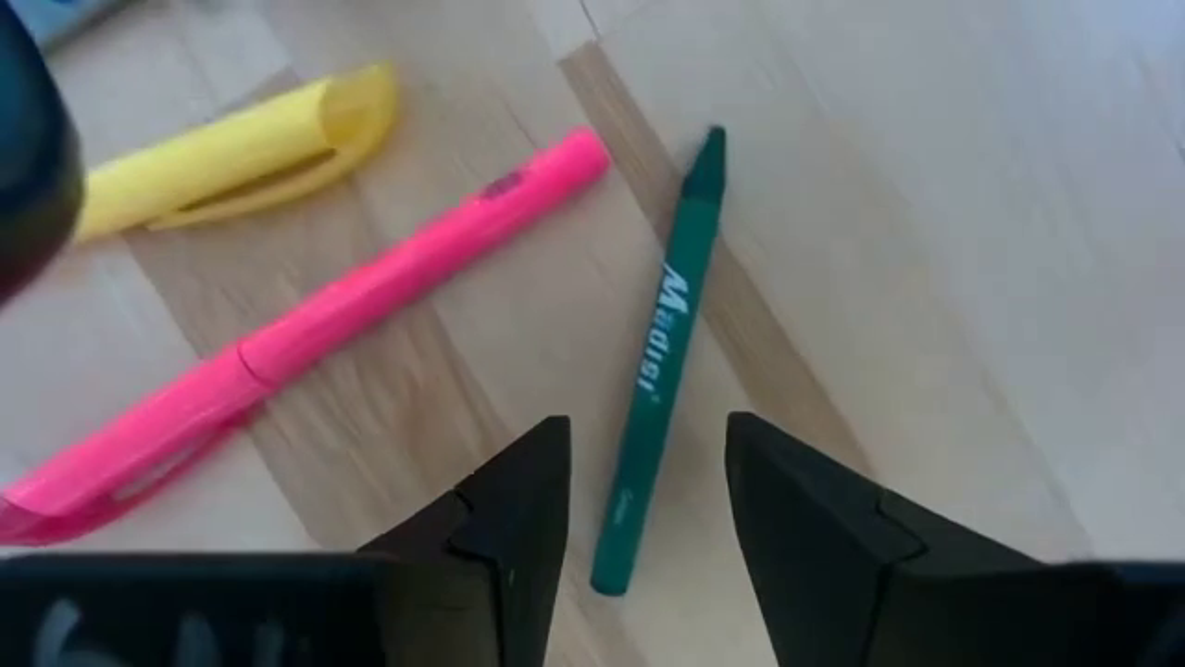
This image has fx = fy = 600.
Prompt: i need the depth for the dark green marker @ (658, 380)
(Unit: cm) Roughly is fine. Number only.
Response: 11

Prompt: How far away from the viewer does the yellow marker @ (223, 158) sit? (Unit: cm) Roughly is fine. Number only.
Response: 11

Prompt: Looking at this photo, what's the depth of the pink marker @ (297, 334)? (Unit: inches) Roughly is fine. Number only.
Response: 4

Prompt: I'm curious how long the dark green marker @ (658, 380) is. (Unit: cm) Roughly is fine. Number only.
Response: 9

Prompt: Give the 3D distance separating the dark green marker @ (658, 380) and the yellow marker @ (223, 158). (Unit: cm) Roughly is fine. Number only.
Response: 9

